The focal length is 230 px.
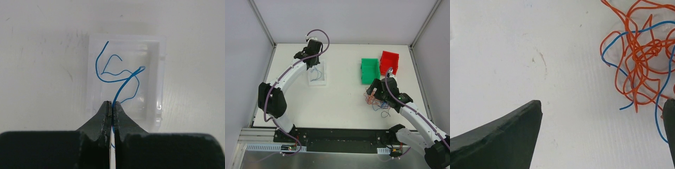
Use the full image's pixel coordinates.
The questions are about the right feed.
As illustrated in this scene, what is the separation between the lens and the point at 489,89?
14.63 inches

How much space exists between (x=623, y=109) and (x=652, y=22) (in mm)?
101

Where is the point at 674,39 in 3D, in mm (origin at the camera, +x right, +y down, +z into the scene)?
(99, -40, 185)

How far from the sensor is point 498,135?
0.095m

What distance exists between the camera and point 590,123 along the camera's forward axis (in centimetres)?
27.9

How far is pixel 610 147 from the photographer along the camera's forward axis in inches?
10.65

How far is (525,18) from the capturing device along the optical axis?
12.04 inches

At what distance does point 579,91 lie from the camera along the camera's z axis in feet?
0.918

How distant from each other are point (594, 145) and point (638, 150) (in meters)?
0.057

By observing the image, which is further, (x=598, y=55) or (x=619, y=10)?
(x=598, y=55)

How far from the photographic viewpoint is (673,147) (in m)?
0.119

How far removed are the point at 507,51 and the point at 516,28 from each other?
0.037 metres

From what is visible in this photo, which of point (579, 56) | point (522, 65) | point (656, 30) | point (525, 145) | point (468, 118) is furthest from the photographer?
point (468, 118)

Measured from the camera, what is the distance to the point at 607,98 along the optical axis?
0.260 m

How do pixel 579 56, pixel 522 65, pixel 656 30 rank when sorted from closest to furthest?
pixel 656 30 → pixel 579 56 → pixel 522 65

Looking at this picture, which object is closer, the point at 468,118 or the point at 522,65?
the point at 522,65

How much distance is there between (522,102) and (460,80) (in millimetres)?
134

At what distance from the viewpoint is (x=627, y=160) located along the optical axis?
26.0 cm

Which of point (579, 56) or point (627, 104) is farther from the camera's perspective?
point (579, 56)

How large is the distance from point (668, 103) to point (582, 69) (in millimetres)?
151

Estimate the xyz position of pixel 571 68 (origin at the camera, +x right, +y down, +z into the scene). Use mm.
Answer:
(11, -21, 280)

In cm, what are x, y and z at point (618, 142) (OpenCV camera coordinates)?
(6.6, 6.9, 26.3)

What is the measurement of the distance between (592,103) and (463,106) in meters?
0.249
